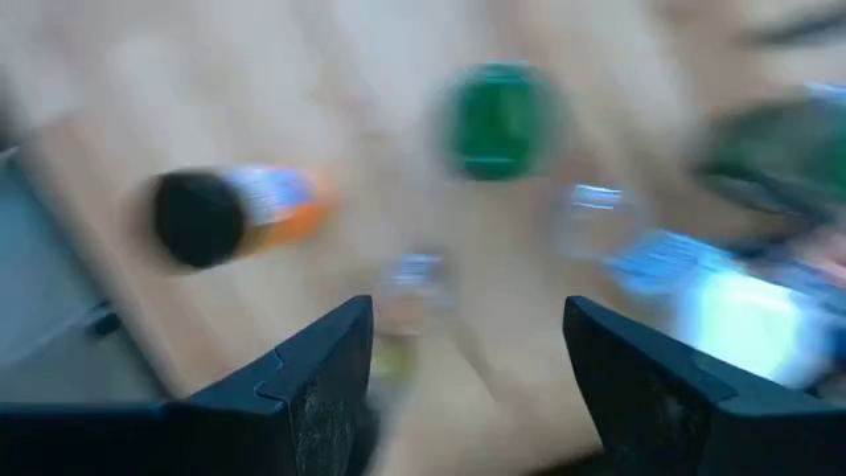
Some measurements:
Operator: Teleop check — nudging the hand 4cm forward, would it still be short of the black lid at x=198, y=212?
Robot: Yes.
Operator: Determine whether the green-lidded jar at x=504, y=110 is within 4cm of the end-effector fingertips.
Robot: No.
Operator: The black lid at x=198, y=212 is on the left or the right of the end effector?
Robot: left
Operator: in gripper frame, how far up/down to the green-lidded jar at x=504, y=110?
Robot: 4.5cm up.
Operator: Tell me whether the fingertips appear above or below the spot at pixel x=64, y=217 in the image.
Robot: Below.
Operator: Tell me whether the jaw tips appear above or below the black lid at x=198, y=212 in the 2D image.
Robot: Below.
